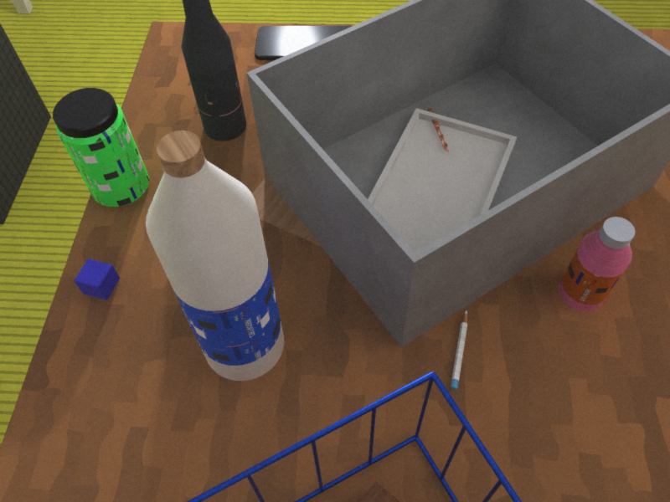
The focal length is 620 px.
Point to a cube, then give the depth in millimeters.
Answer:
[97, 279], 700 millimeters

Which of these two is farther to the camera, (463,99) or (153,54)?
(153,54)

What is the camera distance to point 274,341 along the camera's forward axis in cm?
63.6

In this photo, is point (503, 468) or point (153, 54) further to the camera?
point (153, 54)

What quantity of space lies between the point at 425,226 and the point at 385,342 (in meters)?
0.16

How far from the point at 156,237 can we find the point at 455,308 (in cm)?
35.2

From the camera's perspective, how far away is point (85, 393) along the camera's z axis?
2.158ft

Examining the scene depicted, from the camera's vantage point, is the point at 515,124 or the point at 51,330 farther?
the point at 515,124

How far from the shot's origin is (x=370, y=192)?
797 mm

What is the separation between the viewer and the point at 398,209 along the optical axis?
0.78 meters

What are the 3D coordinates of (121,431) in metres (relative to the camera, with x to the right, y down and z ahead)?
(-0.217, 0.184, 0.634)

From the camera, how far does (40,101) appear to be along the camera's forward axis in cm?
196.3

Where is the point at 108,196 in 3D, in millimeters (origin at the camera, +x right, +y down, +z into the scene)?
(-281, -68, 773)

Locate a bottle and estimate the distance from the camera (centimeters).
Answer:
(215,259), 47.2 centimeters

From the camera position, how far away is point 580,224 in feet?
2.40

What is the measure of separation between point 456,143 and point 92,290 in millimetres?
495

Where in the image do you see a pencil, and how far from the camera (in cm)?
(459, 353), 66.5 cm

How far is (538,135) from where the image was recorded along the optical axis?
84.6cm

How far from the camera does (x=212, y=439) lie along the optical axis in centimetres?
62.7

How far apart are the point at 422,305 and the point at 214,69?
387 millimetres
